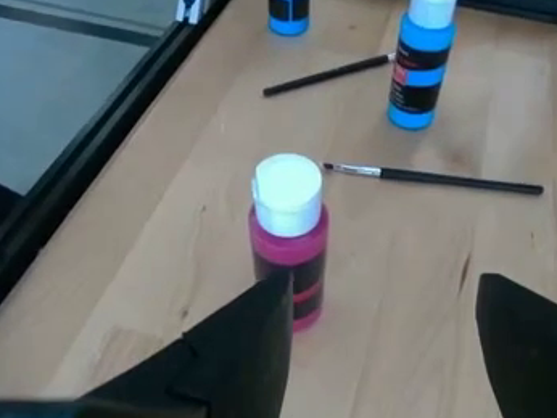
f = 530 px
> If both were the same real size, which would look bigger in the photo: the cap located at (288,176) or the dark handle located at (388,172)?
the cap
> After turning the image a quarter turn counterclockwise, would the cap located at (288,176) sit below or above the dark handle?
below
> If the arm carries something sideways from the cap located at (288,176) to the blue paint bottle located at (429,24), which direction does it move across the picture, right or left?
right
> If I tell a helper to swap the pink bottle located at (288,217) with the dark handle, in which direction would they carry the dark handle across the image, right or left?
left
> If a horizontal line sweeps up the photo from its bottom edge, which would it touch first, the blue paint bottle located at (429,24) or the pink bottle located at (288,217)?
the pink bottle
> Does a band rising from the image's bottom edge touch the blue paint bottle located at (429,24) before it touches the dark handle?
no
